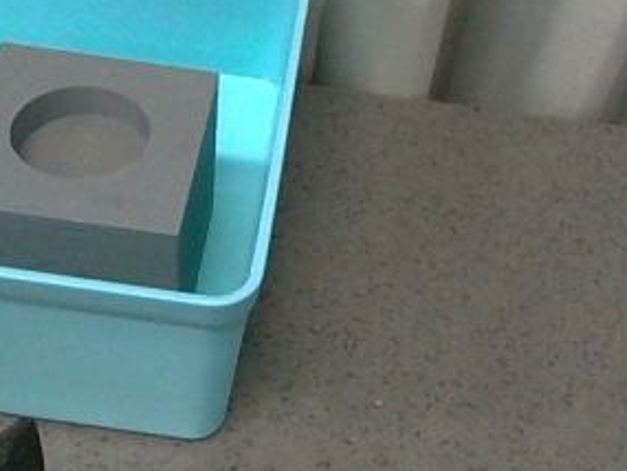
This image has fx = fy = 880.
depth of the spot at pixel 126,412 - 31.4 cm
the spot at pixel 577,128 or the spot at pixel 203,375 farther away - the spot at pixel 577,128
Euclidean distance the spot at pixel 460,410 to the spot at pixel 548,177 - 16.0 cm
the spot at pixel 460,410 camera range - 35.5 cm
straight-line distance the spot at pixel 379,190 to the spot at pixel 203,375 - 17.8 cm
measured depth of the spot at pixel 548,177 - 46.1 cm
